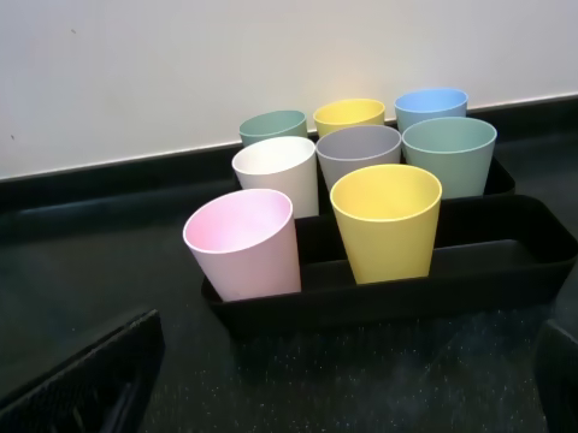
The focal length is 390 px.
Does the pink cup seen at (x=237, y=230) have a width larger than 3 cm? Yes.
